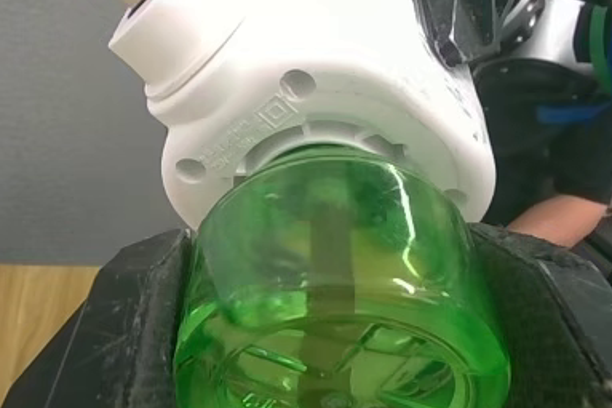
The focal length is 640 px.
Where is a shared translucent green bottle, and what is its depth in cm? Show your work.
Location: (339, 354)
Edge pixels: (184, 312), (491, 312)
Apparent size = 491 - 184 = 307 px
Real size ≈ 3.9 cm
Depth = focal length · real size / apparent size = 640 · 3.9 / 307 = 8.1 cm
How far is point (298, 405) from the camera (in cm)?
8.8
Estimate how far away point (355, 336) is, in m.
0.08
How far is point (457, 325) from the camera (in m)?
0.08
